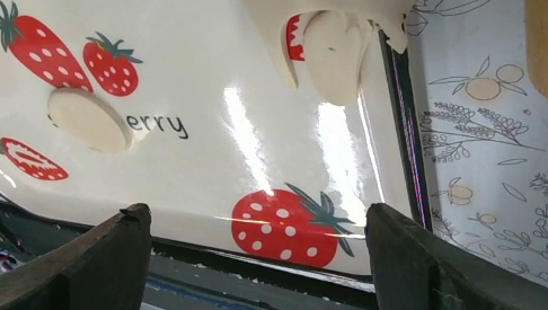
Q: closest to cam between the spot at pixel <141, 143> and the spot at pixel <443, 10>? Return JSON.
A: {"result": "spot at pixel <443, 10>"}
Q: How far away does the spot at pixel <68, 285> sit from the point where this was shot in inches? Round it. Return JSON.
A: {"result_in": 3}
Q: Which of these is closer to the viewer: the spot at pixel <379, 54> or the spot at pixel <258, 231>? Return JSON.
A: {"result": "spot at pixel <379, 54>"}
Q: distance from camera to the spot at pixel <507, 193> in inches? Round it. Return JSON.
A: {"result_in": 8}
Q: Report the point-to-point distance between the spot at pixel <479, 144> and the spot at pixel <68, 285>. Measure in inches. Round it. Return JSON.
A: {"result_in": 6}
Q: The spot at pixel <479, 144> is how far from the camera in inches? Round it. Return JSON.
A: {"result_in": 8}
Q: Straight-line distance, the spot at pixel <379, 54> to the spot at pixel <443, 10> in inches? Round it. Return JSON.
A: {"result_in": 1}
